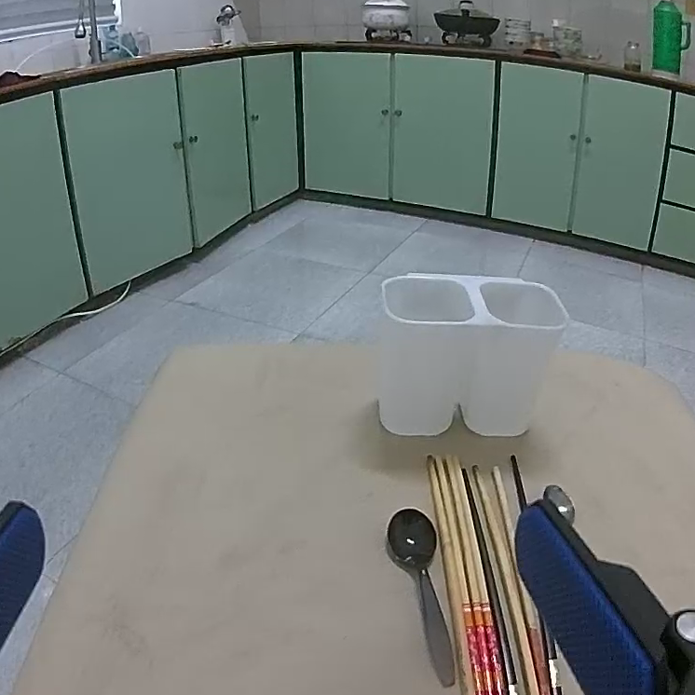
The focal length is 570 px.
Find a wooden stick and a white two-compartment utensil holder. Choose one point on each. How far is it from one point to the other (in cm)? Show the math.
Wooden stick: pixel (441, 511), depth ~ 39.1 cm
White two-compartment utensil holder: pixel (471, 343), depth ~ 40.8 cm
Difference in the image plane ~ 12.4 cm
Depth difference = 40.8 - 39.1 = 1.7 cm
Straight-line distance = sqrt(difference in the image plane**2 + depth difference**2) = sqrt(12.4**2 + 1.7**2) = 12.5 cm
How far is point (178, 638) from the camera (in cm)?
31.4
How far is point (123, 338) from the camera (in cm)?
164.4
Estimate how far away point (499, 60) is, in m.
1.951
